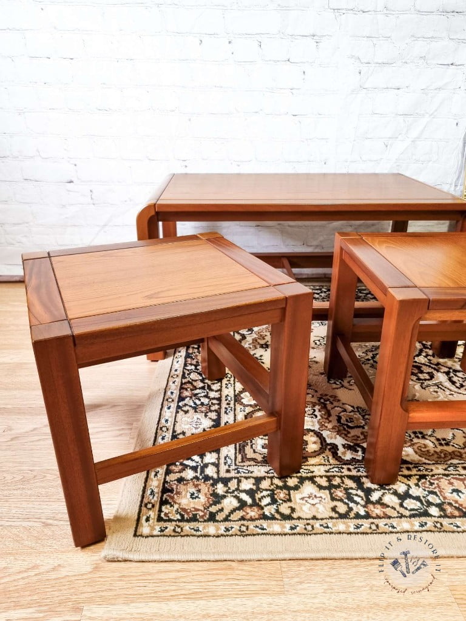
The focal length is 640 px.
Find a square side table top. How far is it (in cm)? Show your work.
Position in the image: (142, 279)
Endpoints: (27, 288), (291, 279)
Span in the image = √((291 − 27)² + (288 − 279)²) = 264 px
True span ≈ 46.0 cm
Depth = focal length × true span ÷ span in the image = 640 × 46.0 ÷ 264 = 111.5 cm
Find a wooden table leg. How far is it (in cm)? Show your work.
Position in the image: (70, 433)
Endpoints: (50, 325), (88, 543)
Span in the image = √((88 − 50)² + (543 − 325)²) = 221 px
True span ≈ 33.7 cm
Depth = focal length × true span ÷ span in the image = 640 × 33.7 ÷ 221 = 97.6 cm
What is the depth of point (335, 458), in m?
1.244
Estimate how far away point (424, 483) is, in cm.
117.9
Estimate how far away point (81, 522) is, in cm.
103.4
